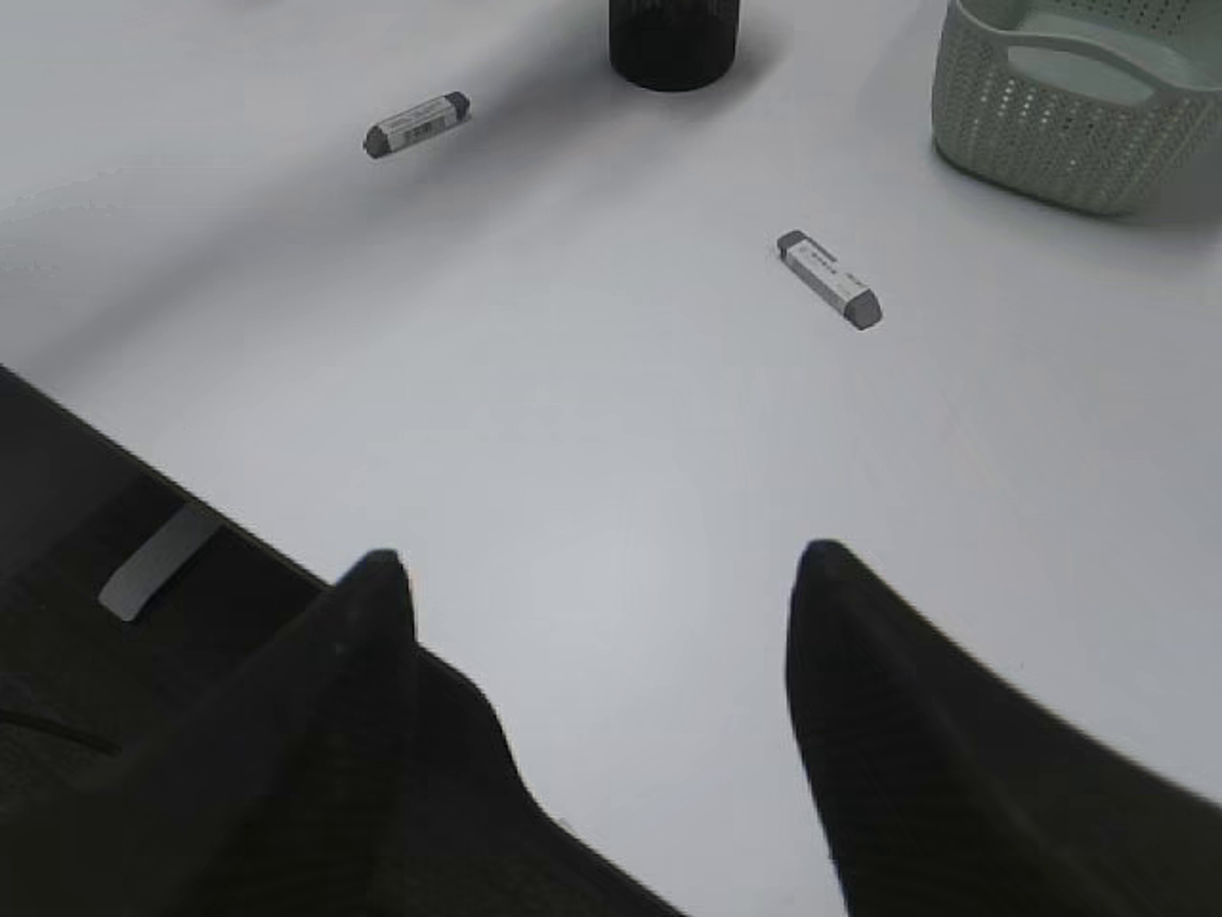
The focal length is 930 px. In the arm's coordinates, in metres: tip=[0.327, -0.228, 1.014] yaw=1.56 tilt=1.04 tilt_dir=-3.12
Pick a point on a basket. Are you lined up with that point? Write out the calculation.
Basket: pixel (1075, 104)
Going straight down, the gripper lands at: (631, 909)
Error right in the picture ≈ 0.219 m
Error up in the picture ≈ 0.323 m
Picture right, in the arm's axes = (cos(yaw), sin(yaw)) = (cos(1.56), sin(1.56)) = (0.011, 1.000)
Picture up, in the arm's axes = (-sin(yaw), cos(yaw)) = (-1.000, 0.011)
Move = error right · picture right + error up · picture up = 0.219 · (0.011, 1.000) + 0.323 · (-1.000, 0.011) = (-0.321, 0.223) m
New position = tip + move = (0.327, -0.228) + (-0.321, 0.223) = (0.006, -0.005) m
Distance to move = √((-0.321)² + 0.223²) = 0.391 m
Lined up (within 0.02 m)? 0.391 ≥ 0.02, so no
